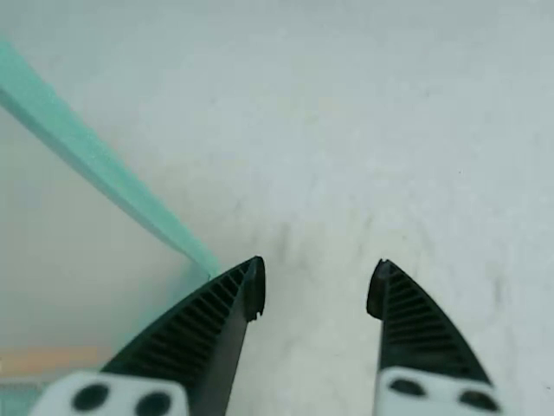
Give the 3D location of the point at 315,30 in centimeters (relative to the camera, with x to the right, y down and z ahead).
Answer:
(2.4, -14.4, 31.8)

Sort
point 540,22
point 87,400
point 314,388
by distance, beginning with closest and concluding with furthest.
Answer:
point 87,400 → point 314,388 → point 540,22

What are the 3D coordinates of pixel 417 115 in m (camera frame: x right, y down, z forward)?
(0.089, -0.062, 0.263)

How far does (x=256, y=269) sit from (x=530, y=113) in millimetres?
219

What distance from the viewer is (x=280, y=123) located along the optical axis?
283 mm

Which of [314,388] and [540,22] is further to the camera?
[540,22]

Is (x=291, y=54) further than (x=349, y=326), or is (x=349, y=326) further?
(x=291, y=54)

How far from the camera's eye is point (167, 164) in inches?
11.32

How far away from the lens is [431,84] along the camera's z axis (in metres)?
0.272

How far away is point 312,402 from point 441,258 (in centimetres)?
10.3

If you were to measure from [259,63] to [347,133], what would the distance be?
0.102 meters

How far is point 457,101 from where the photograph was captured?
262 mm

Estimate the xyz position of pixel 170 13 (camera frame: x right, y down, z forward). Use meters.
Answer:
(-0.107, -0.182, 0.366)

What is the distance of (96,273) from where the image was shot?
0.241 meters

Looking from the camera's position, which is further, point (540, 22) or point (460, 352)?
point (540, 22)

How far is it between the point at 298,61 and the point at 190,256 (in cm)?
17.1

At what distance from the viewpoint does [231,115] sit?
0.296 meters

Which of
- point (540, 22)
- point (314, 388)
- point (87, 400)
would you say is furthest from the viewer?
point (540, 22)

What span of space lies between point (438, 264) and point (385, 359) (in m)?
0.142

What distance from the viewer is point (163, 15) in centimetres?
36.8

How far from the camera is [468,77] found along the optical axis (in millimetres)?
269

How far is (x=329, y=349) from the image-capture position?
208mm

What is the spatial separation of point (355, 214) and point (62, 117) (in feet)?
0.859
